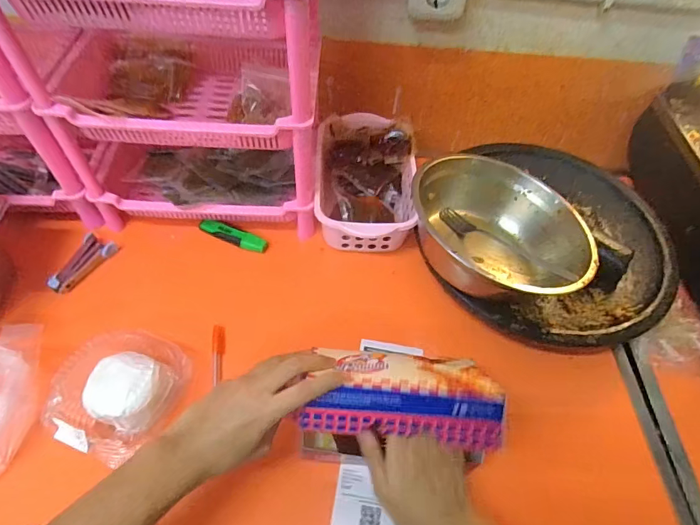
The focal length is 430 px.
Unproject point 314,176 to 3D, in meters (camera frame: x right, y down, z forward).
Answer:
(-0.047, -0.115, 0.576)

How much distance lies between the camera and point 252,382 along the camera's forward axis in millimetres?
371

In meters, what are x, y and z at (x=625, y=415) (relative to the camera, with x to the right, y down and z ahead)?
(0.329, 0.182, 0.515)

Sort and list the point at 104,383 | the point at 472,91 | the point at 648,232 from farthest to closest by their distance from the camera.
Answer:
the point at 472,91 > the point at 648,232 > the point at 104,383

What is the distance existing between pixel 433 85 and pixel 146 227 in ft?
1.679

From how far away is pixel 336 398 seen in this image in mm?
374

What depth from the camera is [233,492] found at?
1.411ft

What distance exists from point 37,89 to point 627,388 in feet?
2.415

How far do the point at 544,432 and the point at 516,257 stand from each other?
22.6 cm

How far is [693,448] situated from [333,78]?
721 mm

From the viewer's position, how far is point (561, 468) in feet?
1.677

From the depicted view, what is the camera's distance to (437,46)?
678 mm

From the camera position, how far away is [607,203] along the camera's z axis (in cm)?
63.4

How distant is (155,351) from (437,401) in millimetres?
298

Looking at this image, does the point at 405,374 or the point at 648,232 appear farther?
the point at 648,232

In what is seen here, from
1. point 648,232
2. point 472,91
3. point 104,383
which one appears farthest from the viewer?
point 472,91

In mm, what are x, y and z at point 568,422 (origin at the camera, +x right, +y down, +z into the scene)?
(274, 201, 541)

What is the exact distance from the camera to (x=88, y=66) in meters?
0.519

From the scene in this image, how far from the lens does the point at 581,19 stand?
2.057 feet

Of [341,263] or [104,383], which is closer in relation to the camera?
[104,383]

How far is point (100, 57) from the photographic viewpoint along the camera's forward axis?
0.533 m

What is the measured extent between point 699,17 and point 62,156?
0.850 metres
